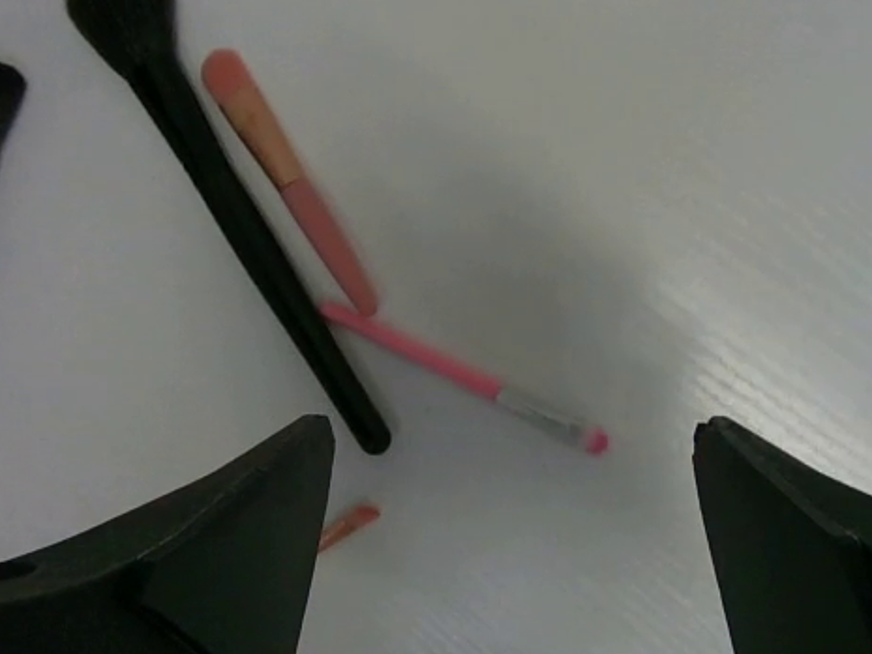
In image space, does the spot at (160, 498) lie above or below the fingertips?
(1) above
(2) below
2
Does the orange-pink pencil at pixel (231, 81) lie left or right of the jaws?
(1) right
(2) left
2
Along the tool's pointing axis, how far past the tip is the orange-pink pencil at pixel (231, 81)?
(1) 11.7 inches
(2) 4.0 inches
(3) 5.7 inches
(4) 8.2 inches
3
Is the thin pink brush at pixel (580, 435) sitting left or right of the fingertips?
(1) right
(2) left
1
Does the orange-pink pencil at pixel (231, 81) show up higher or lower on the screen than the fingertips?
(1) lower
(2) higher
2
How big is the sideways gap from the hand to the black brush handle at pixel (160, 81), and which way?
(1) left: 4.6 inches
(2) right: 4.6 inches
1
